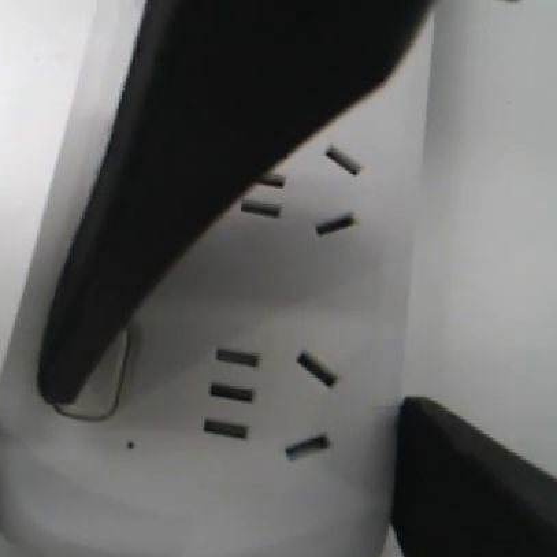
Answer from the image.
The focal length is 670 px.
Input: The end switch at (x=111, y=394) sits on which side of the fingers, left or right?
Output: Left.
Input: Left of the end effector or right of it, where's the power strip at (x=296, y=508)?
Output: Right.
